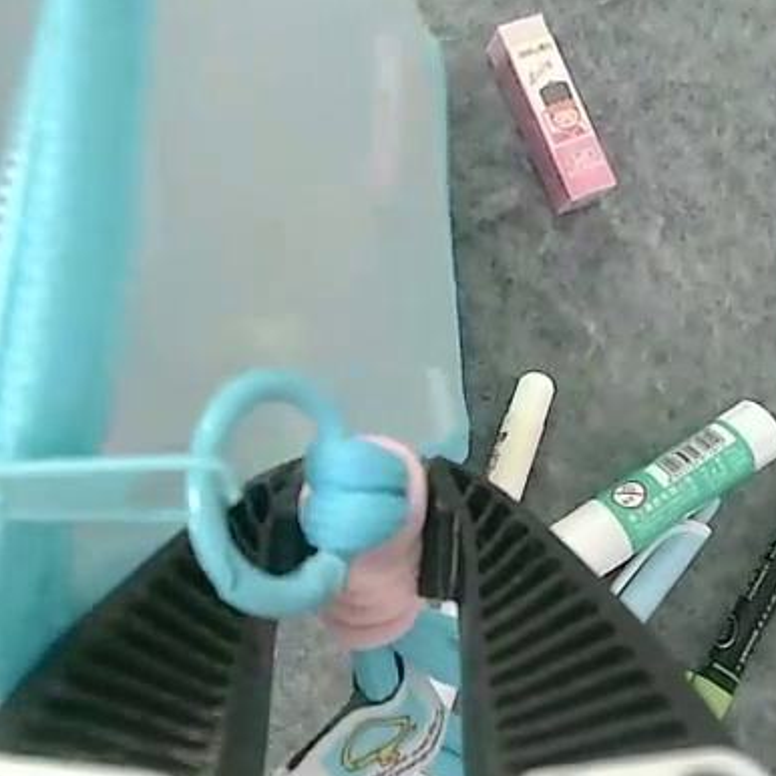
Does the left side of the frame lie nearer to the pink eraser than the right side does?
no

If the pink eraser slid sideways at a constant speed, which way, left or right, would get it out of the photo later?
left

